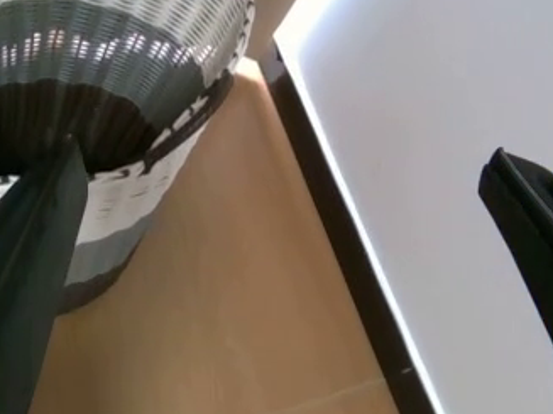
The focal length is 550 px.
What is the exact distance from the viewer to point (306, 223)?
1.085 metres

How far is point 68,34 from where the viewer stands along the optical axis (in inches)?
30.26

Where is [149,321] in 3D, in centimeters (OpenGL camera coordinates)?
(-19.9, -18.2, -86.3)

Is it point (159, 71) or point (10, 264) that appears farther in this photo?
point (159, 71)

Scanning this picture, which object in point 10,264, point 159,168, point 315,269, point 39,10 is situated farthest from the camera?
point 315,269

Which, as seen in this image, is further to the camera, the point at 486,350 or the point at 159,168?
the point at 486,350

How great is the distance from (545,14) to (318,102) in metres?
0.462

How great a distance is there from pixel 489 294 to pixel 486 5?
0.414 meters

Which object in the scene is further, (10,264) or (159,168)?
(159,168)

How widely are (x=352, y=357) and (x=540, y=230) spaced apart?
92.4cm

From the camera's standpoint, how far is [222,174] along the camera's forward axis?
1.039m

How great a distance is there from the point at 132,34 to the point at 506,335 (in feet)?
2.291

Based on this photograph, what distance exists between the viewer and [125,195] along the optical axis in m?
0.507

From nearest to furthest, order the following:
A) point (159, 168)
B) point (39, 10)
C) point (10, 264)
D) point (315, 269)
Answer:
point (10, 264) < point (159, 168) < point (39, 10) < point (315, 269)

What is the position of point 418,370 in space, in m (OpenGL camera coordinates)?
(0.244, -0.282, -0.964)

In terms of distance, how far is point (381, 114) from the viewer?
952 millimetres

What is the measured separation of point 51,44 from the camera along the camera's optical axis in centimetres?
77.0

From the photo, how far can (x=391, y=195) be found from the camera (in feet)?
3.146

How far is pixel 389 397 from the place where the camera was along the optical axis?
1021 millimetres

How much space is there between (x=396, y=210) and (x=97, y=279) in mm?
511

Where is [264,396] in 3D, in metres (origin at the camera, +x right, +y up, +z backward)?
(-0.019, -0.309, -0.905)

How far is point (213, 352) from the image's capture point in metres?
0.892

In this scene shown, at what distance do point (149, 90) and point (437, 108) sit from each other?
0.444 m
